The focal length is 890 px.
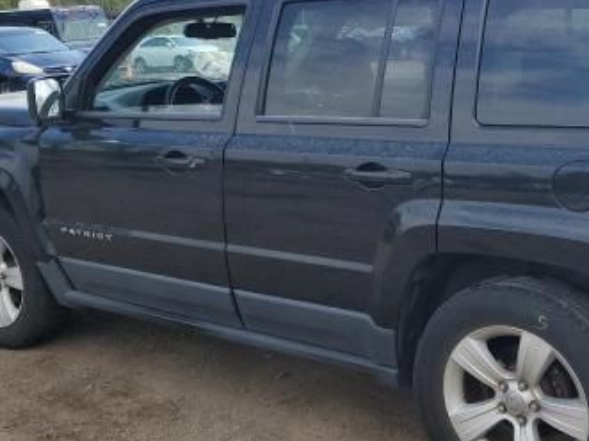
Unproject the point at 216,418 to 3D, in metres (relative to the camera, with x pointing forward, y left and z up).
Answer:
(4.06, 0.35, -0.89)

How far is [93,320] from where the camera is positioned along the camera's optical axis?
5414mm

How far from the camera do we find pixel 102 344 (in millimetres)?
5077

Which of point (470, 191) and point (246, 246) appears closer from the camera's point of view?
point (470, 191)

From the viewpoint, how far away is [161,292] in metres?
4.22

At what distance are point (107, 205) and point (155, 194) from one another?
0.35 meters

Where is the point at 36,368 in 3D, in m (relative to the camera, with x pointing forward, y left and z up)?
(4.81, 1.32, -0.77)

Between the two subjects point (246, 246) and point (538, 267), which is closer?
point (538, 267)

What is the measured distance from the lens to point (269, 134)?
365 cm

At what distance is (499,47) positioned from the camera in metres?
3.03

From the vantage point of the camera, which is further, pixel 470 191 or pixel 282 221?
pixel 282 221

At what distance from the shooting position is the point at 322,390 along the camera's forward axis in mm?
4254

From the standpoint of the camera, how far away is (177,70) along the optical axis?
15.3ft

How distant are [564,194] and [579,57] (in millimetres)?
454

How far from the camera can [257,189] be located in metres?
3.67

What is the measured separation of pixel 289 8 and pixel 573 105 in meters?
1.35

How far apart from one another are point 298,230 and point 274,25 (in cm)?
85

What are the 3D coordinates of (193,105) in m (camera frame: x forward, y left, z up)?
(4.10, 0.45, 0.52)

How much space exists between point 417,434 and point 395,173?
1.22m

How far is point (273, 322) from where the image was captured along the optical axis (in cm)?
379

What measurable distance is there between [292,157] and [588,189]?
1.22 m
